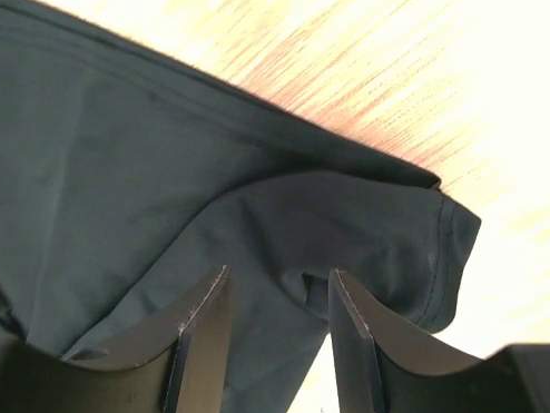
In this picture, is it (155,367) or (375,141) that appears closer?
(155,367)

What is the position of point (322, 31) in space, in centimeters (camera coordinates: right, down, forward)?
(2.2, -8.2, 20.8)

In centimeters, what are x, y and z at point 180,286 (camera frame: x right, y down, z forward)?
(-5.8, 5.0, 26.9)

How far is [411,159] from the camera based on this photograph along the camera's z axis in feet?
0.705

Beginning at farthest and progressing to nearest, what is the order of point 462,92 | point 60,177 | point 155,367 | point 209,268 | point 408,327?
1. point 60,177
2. point 209,268
3. point 462,92
4. point 408,327
5. point 155,367

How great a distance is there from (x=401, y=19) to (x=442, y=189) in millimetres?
82

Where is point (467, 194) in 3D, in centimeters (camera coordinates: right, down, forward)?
(9.5, -0.6, 21.3)

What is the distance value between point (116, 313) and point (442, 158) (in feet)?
0.740

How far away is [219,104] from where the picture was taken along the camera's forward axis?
233 mm

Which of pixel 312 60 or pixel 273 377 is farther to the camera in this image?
pixel 273 377

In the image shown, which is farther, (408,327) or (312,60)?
(312,60)

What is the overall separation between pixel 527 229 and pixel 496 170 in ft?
0.113

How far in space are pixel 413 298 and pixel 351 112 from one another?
96 mm

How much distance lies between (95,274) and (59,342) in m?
0.067

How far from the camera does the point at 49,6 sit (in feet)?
0.795

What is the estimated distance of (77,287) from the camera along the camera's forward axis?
0.304 m

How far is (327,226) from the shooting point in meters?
0.218

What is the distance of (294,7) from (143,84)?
9.1cm

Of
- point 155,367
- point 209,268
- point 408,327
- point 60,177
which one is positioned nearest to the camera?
point 155,367

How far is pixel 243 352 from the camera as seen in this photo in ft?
0.871

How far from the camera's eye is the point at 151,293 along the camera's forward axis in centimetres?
27.9

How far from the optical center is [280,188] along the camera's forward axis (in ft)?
0.725

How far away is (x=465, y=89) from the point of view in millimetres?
198
